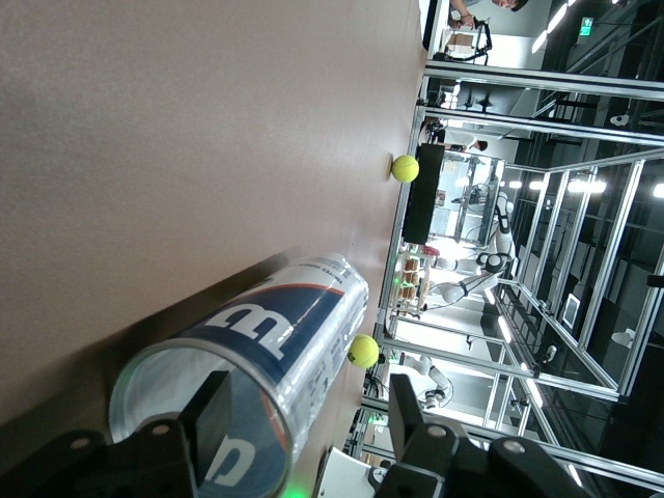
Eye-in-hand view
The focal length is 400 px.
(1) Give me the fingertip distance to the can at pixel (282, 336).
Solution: about 3.0 centimetres
